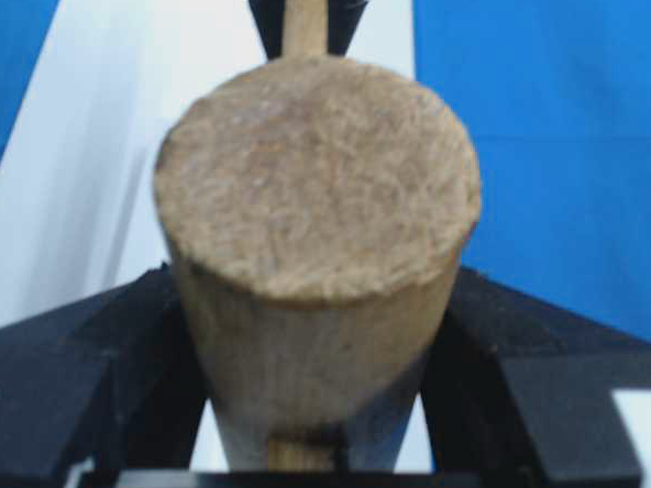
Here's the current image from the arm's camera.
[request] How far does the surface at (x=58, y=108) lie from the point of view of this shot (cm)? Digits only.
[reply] 41.2
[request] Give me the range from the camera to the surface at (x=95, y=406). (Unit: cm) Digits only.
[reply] 9.2
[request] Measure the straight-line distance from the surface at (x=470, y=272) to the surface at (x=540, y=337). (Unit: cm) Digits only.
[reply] 3.8
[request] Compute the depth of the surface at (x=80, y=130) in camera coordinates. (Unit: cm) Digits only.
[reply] 40.2
